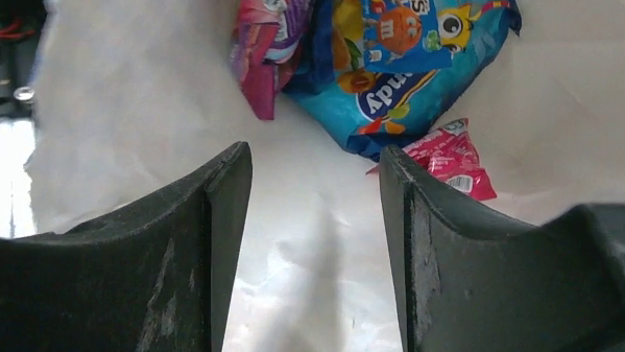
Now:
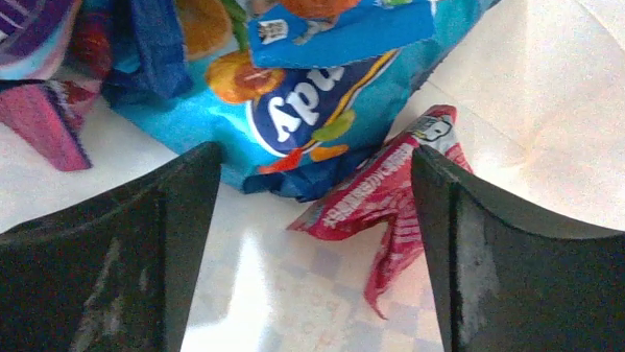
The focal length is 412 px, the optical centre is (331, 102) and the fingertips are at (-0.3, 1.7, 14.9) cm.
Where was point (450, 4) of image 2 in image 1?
[461, 55]
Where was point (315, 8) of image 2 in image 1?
[395, 47]
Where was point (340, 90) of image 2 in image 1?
[403, 90]
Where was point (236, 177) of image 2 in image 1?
[344, 135]
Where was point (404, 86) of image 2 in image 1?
[437, 98]
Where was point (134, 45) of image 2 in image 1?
[306, 61]
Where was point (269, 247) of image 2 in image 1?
[356, 181]
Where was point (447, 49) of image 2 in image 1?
[461, 82]
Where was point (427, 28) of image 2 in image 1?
[447, 62]
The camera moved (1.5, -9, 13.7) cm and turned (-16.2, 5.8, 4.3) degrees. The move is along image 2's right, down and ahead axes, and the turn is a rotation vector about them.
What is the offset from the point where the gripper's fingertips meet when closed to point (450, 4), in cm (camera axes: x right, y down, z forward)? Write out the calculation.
In image 1: (461, 55)
Lens distortion: small
Without the rotation = (461, 55) rotated by (16.2, -5.8, -4.3) degrees = (416, -76)
Disparity in y = -76 - 4 = -80 px
Pixels from centre = -76 - 102 = -178 px
Depth = (focal length * move down - pixels from centre * move ahead) / disparity = (412 * (-9) - (-178) * 13.7) / (-80) = (-3708 - (-2438.6)) / (-80) = -1269.4 / (-80) = 15.9 cm
Right of the camera = (x - centre x) * depth / focal length = (450 - 331) * 15.9 / 412 = 4.6 cm
Down from the camera = (y - centre y) * depth / focal length = (4 - 102) * 15.9 / 412 = -3.8 cm
Offset = (right, down, depth) - fingertips = (4.6, -3.8, 15.9) - (-0.3, 1.7, 14.9) = (4.9, -5.5, 1.0) cm
Would the fingertips close on that exact spot? no
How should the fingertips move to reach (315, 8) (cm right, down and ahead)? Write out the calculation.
In image 1: (395, 47)
Lens distortion: small
Without the rotation = (395, 47) rotated by (16.2, -5.8, -4.3) degrees = (347, -82)
Disparity in y = -82 - 8 = -90 px
Pixels from centre = -82 - 102 = -184 px
Depth = (focal length * move down - pixels from centre * move ahead) / disparity = (412 * (-9) - (-184) * 13.7) / (-90) = (-3708 - (-2520.8)) / (-90) = -1187.2 / (-90) = 13.2 cm
Right of the camera = (x - centre x) * depth / focal length = (315 - 331) * 13.2 / 412 = -0.5 cm
Down from the camera = (y - centre y) * depth / focal length = (8 - 102) * 13.2 / 412 = -3.0 cm
Offset = (right, down, depth) - fingertips = (-0.5, -3.0, 13.2) - (-0.3, 1.7, 14.9) = (-0.2, -4.7, -1.7) cm
Would the fingertips close on that exact spot? no
